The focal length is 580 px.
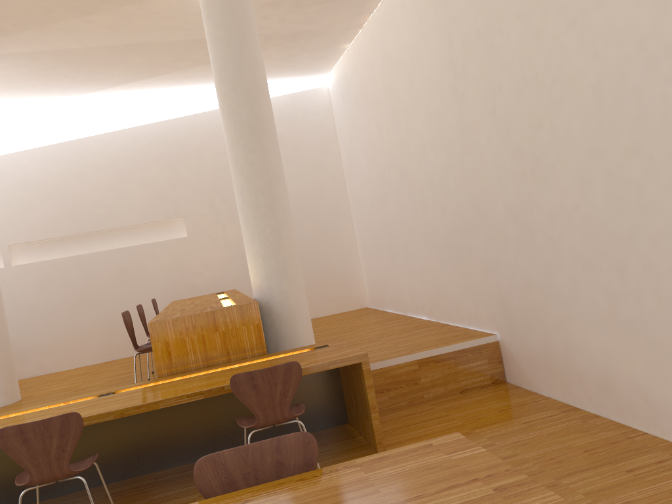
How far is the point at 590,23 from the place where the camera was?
2.95m

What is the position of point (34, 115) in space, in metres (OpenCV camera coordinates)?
(-3.80, -1.72, 7.34)

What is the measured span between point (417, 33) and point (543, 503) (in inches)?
173

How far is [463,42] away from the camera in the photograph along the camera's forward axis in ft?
13.9

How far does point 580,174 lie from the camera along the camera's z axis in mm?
3231

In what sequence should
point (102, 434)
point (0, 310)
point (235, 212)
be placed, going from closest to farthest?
point (102, 434) < point (0, 310) < point (235, 212)

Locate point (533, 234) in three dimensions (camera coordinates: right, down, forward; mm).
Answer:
(1287, -113, 3786)

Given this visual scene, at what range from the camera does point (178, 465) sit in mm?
3916

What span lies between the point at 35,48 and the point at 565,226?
16.3 ft

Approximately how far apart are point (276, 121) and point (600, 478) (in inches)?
247

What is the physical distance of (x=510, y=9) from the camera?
3.60 metres

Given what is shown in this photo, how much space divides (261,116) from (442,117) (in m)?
1.48

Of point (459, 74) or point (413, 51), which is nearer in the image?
point (459, 74)

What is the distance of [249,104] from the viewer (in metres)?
4.59

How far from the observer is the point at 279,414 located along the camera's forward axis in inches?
124

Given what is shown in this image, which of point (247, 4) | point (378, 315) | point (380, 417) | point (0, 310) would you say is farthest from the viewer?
point (378, 315)

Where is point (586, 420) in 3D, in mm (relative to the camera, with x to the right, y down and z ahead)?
(1464, 985, 3404)

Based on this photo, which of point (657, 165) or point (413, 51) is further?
point (413, 51)

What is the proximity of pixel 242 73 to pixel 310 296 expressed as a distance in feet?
12.8

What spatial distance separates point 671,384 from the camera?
2855mm

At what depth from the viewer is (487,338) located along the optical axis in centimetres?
448

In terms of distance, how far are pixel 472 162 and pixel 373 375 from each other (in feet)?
5.78

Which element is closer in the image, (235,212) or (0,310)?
(0,310)
